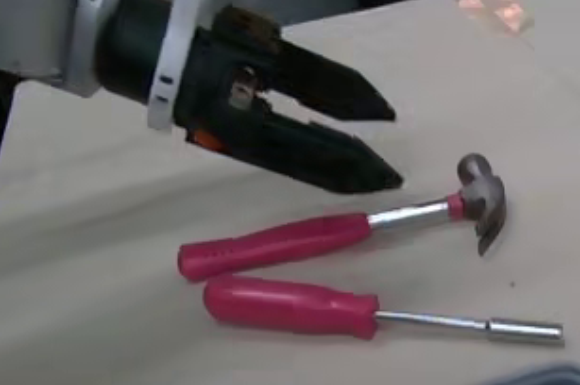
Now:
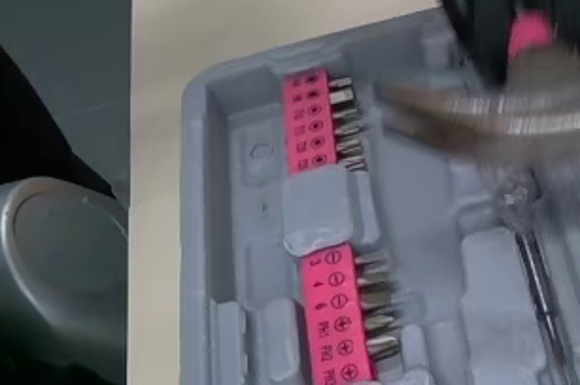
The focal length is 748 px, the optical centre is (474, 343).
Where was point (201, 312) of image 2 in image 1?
out of view
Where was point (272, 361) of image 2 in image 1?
out of view
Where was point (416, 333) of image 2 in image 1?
out of view
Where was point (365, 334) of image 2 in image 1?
out of view
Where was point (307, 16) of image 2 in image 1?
out of view
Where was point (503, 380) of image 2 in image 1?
out of view
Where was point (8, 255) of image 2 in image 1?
out of view
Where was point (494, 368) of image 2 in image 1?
out of view
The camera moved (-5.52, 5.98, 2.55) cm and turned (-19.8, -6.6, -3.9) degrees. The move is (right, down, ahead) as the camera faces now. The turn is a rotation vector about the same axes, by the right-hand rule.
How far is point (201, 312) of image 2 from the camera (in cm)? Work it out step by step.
Match in image 1: out of view, so can't triangulate
Estimated depth ~ 21.5 cm
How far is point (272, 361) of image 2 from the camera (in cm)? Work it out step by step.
Match in image 1: out of view, so can't triangulate
Estimated depth ~ 20.9 cm
